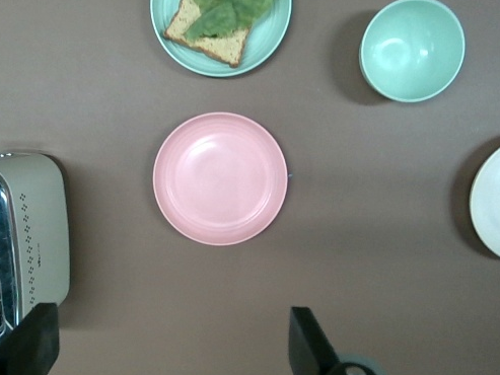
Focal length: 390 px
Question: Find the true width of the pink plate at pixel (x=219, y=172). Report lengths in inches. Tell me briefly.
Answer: The width of the pink plate at pixel (x=219, y=172) is 8 in.

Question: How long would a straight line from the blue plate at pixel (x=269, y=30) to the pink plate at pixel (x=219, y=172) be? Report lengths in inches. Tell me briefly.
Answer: Straight-line distance, the blue plate at pixel (x=269, y=30) to the pink plate at pixel (x=219, y=172): 9 in.

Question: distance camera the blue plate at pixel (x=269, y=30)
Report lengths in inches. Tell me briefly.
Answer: The z-distance from the camera to the blue plate at pixel (x=269, y=30) is 22 in.

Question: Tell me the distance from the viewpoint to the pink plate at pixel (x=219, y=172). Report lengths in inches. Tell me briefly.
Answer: Along the camera's viewing axis, the pink plate at pixel (x=219, y=172) is 24 in out.

